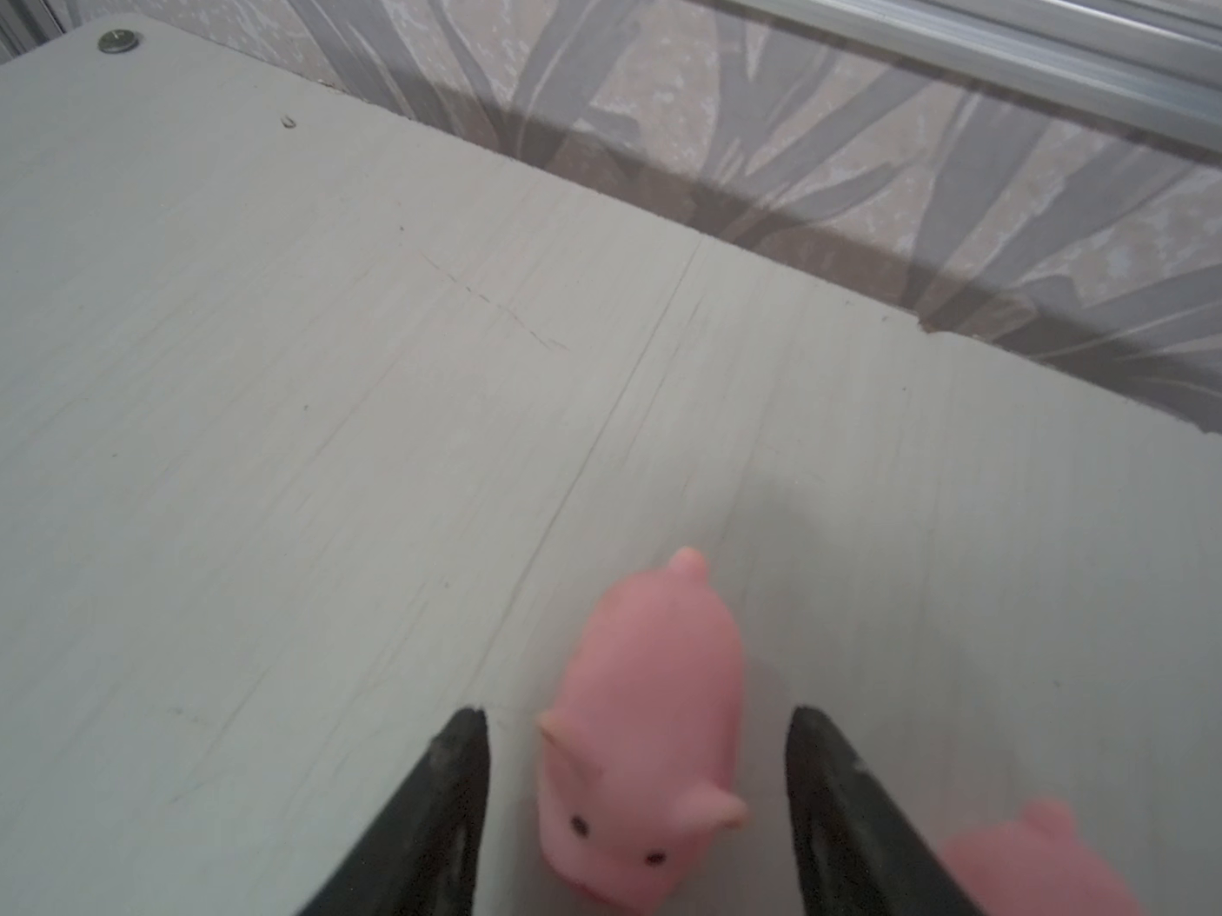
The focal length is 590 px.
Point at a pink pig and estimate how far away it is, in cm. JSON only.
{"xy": [637, 798], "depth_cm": 8.2}
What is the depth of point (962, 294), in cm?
33.3
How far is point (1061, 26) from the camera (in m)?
0.213
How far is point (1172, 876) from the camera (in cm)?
10.5
